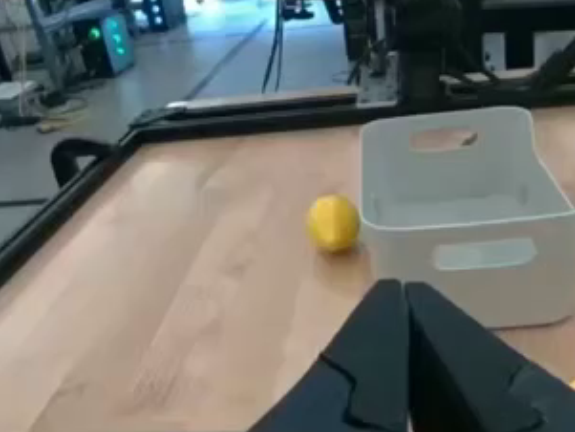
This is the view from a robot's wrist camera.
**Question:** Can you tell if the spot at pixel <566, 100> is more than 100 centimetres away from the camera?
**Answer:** no

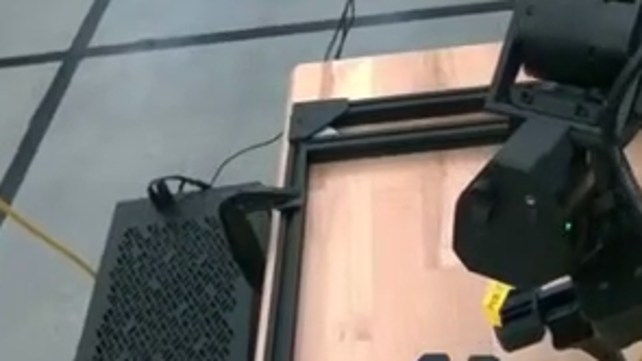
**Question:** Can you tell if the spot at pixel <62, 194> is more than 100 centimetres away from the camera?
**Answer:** yes

